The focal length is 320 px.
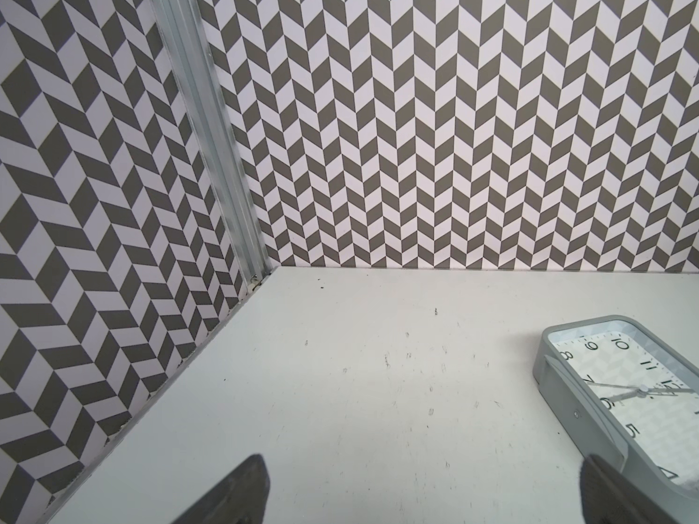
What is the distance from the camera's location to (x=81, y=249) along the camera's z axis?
321 mm

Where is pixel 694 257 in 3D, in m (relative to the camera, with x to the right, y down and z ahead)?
(0.538, -0.007, 0.419)

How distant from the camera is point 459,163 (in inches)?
17.06

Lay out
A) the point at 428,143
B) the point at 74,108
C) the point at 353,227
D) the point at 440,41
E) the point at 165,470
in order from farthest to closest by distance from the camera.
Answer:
the point at 353,227 → the point at 428,143 → the point at 440,41 → the point at 74,108 → the point at 165,470

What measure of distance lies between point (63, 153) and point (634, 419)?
493mm

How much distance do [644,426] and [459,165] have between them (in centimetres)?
34.3

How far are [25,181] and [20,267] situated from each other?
6.2 centimetres

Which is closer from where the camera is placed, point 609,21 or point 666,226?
point 609,21

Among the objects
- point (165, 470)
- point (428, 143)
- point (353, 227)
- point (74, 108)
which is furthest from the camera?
point (353, 227)

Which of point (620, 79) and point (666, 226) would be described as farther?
point (666, 226)

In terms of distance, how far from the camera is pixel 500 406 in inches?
10.05

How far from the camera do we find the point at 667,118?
0.349m

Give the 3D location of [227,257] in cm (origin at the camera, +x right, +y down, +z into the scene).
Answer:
(-18.8, -0.5, 53.7)

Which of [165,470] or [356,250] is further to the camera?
[356,250]

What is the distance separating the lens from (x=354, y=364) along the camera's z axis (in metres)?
0.317

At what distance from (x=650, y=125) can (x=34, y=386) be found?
0.689 metres

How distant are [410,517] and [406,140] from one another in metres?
0.395

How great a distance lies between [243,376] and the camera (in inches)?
12.82

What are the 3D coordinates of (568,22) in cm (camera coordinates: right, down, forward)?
(24.9, -25.6, 33.2)

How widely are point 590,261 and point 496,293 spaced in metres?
0.189

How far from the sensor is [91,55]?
1.080ft

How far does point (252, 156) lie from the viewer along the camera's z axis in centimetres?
49.4

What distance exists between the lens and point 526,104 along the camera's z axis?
382 mm
